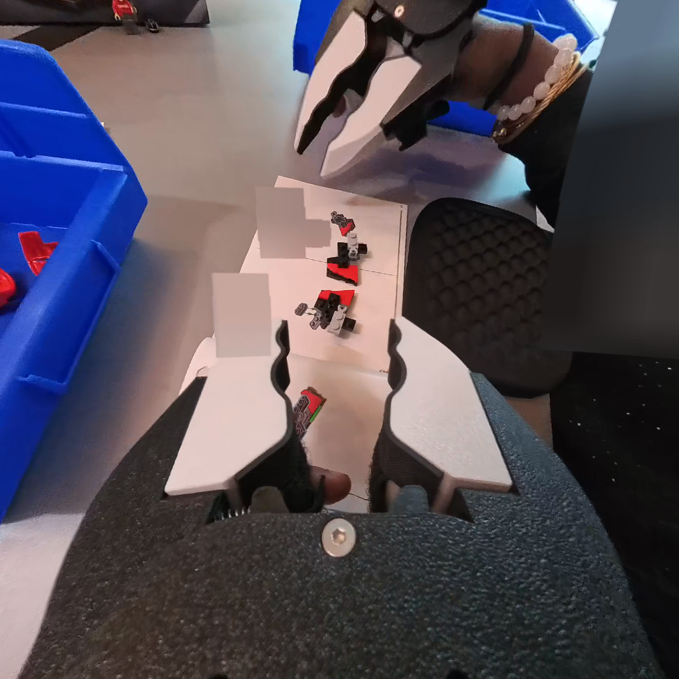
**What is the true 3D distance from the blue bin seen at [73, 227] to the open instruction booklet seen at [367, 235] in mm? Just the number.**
196

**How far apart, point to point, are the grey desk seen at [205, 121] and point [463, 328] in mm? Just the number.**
329

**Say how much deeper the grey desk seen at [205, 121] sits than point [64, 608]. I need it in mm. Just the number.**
250

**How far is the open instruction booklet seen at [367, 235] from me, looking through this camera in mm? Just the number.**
250

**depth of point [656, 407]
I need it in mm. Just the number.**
161

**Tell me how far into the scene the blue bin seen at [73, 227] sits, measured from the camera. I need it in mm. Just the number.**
152

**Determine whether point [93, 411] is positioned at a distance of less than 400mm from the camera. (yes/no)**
yes

